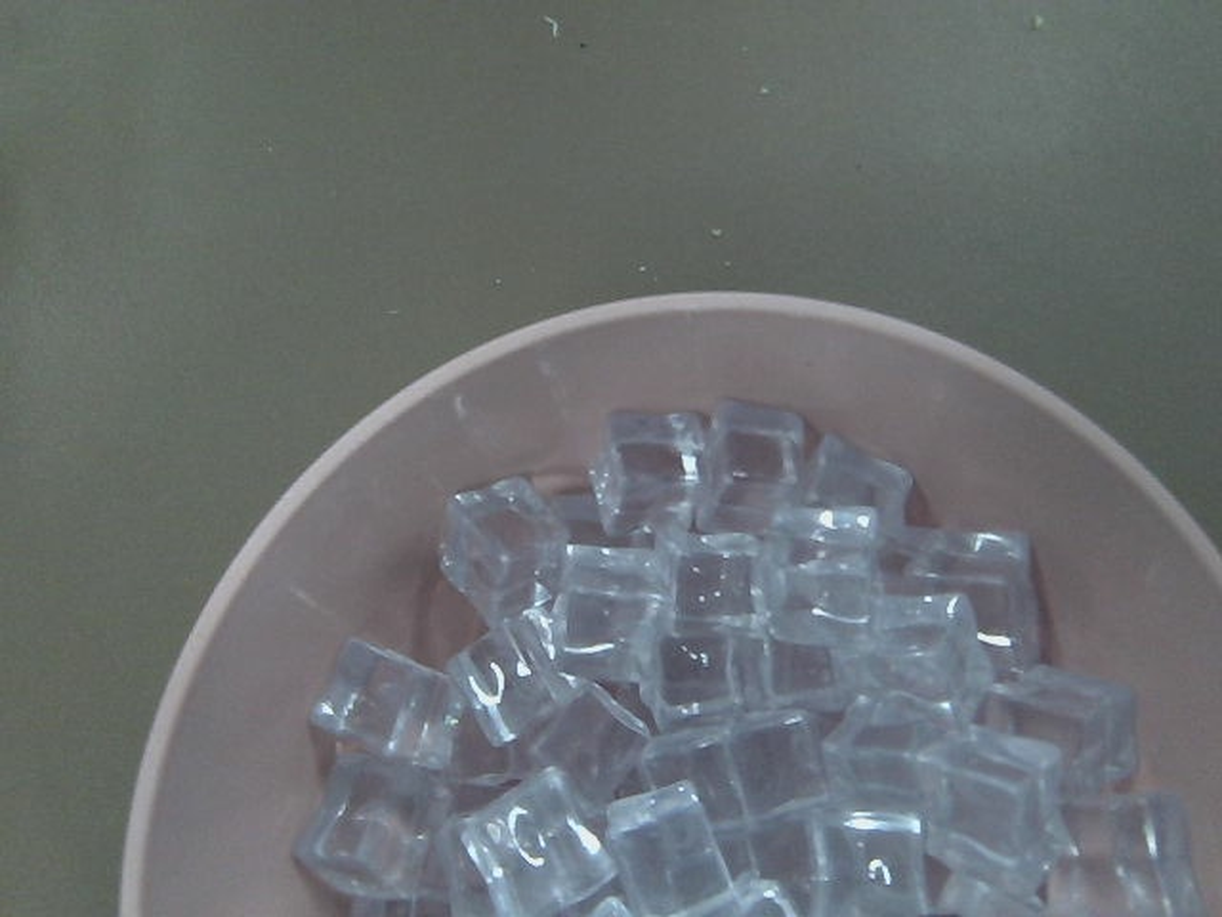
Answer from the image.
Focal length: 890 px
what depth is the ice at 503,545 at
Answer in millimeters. 201 mm.
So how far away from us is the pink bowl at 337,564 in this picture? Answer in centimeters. 17.1 cm.
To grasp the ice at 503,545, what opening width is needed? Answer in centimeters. 2.9 cm.
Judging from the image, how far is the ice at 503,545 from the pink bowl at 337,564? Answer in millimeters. 41 mm.
